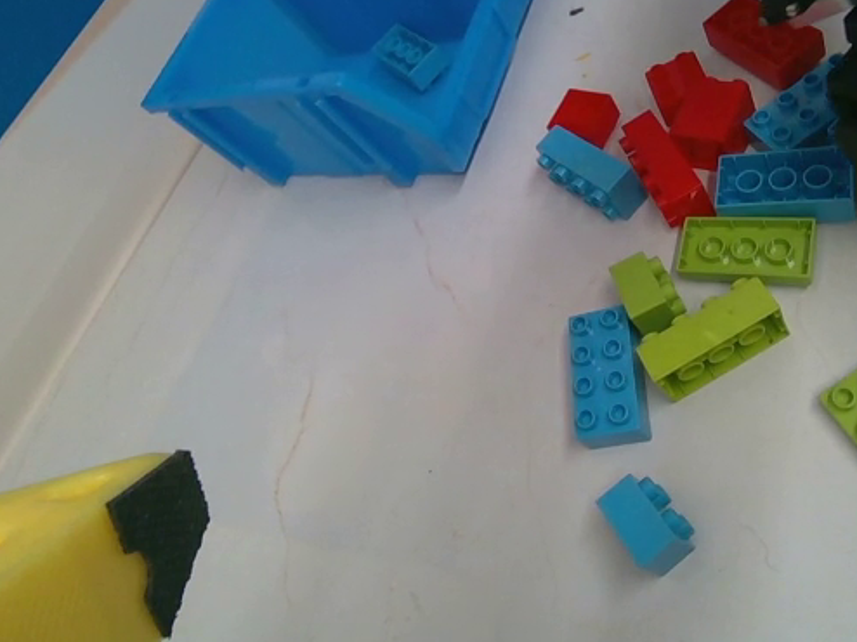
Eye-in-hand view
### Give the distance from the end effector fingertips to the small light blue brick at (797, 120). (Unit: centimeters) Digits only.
30.4

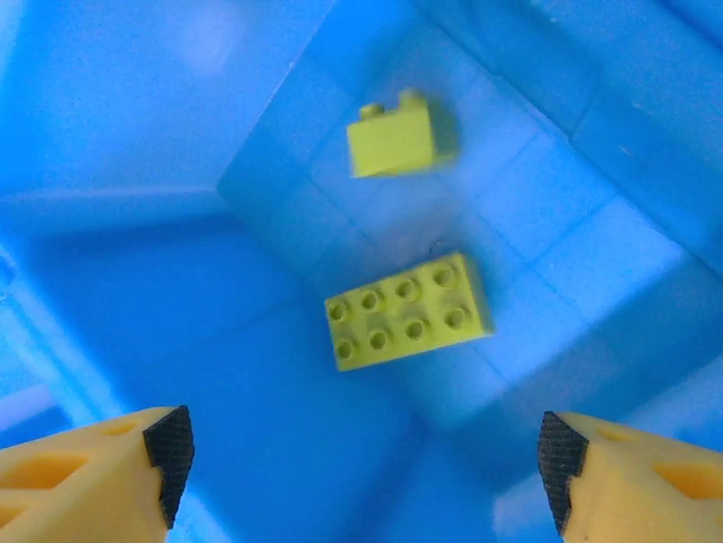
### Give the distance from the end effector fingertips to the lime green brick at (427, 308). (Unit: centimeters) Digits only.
8.1

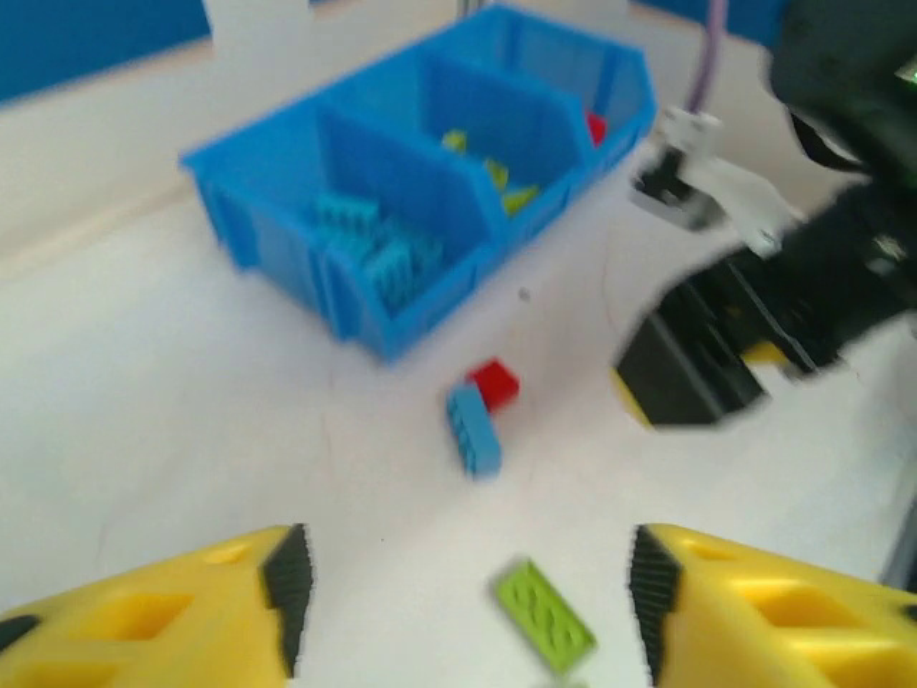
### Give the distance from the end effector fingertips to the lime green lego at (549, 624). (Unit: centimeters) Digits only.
29.1

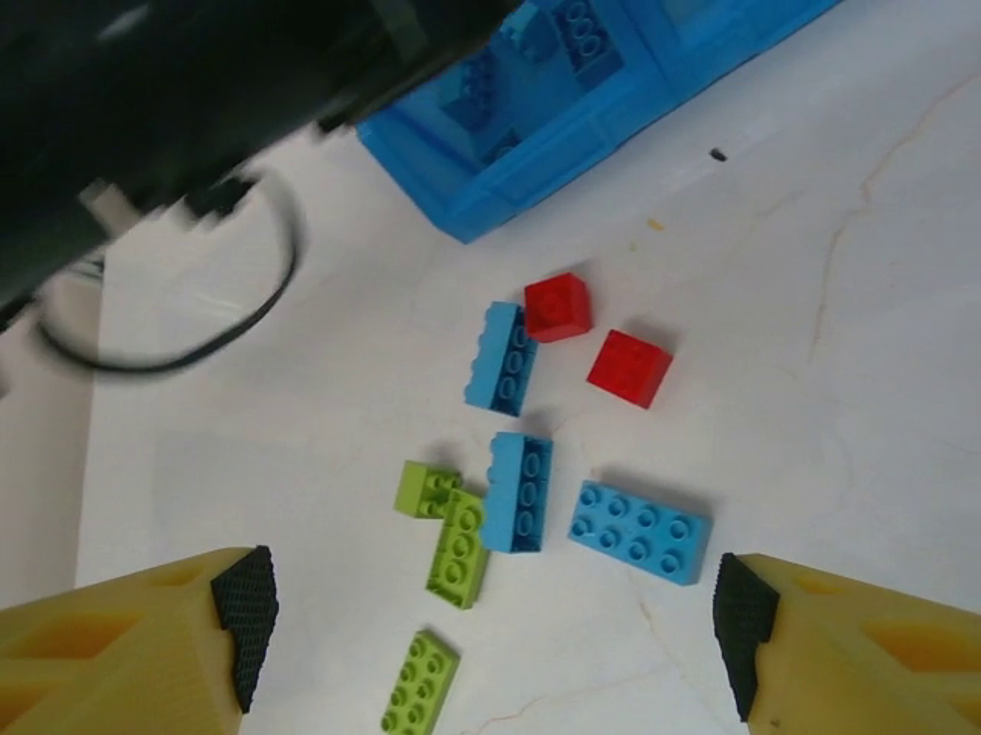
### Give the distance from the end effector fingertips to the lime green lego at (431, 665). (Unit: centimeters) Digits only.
29.7

